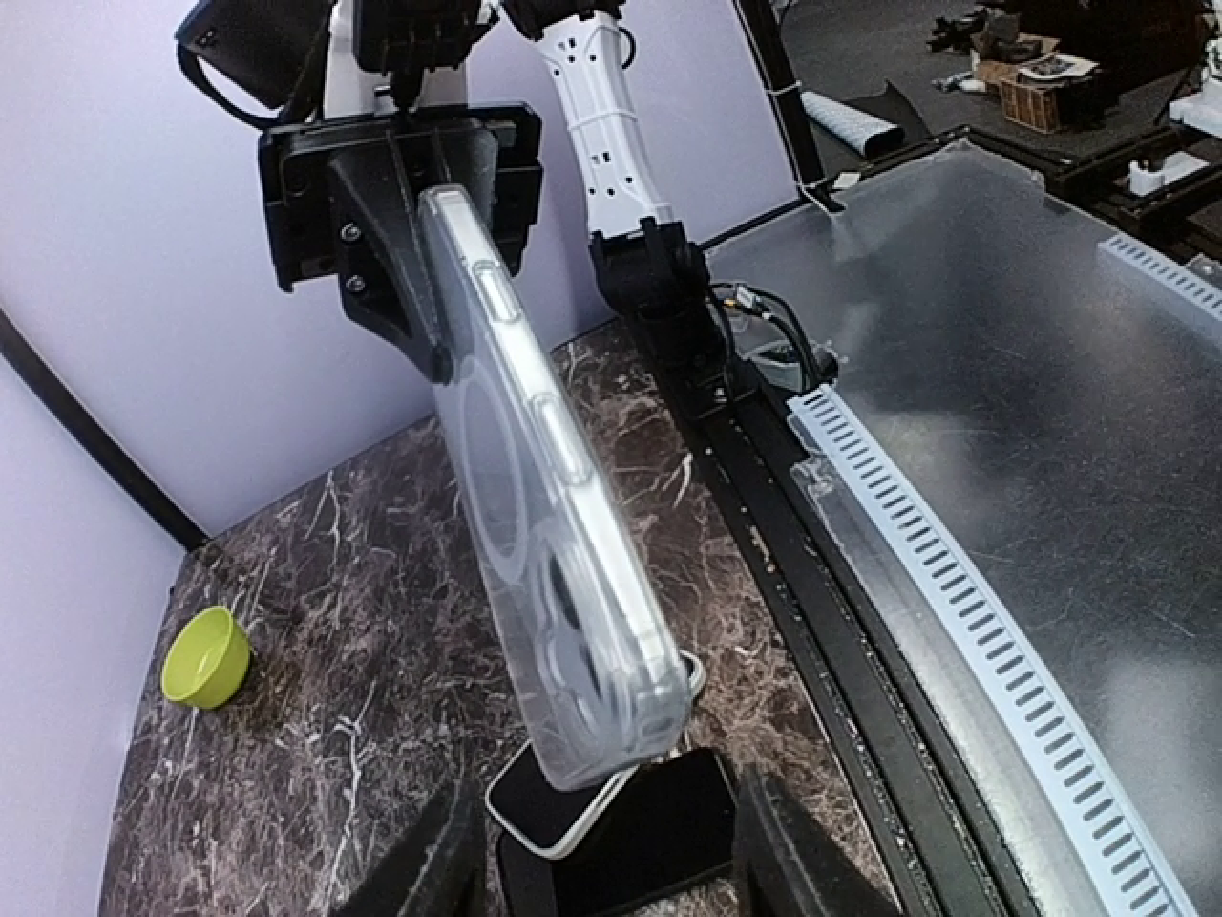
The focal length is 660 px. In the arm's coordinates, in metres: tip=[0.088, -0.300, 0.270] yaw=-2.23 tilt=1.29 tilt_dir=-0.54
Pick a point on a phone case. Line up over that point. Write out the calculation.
Phone case: at (596, 669)
Where the gripper would land: below the picture
Gap right in the picture ~ 0.000 m
Gap up in the picture ~ 0.025 m
Picture right, in the arm's axes = (cos(yaw), sin(yaw)) = (cos(-2.23), sin(-2.23)) = (-0.612, -0.790)
Picture up, in the arm's axes = (-sin(yaw), cos(yaw)) = (0.790, -0.612)
Move = gap right * picture right + gap up * picture up = 0.000 * (-0.612, -0.790) + 0.025 * (0.790, -0.612) = (0.020, -0.015) m
Target = tip + move = (0.088, -0.300) + (0.020, -0.015) = (0.108, -0.315) m
Length of the move = sqrt(0.020**2 + (-0.015)**2) = 0.025 m
Lined up to begin with (within 0.02 m)? 0.025 >= 0.02, so no
